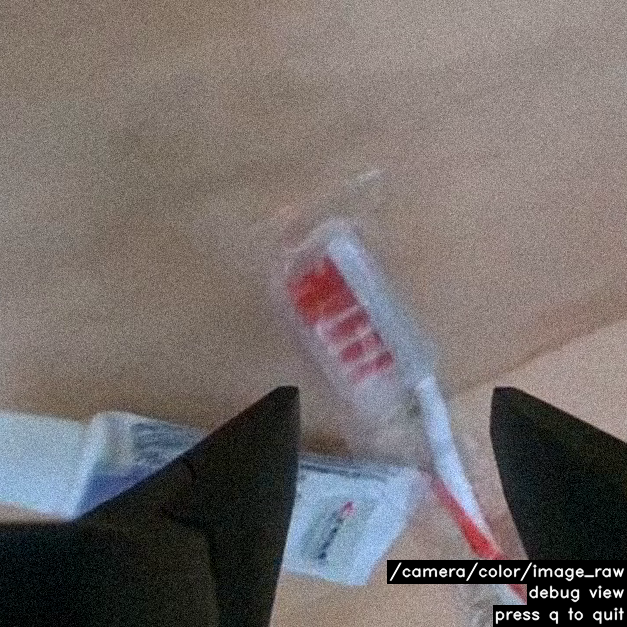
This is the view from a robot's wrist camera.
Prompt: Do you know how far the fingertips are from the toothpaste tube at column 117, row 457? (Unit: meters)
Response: ~0.052 m.

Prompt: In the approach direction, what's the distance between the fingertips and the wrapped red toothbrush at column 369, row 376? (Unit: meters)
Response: ~0.014 m.

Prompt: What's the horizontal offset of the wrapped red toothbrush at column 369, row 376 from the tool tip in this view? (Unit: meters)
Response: Left 0.005 m.

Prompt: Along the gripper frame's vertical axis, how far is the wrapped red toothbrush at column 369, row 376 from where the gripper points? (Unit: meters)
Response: Up 0.002 m.

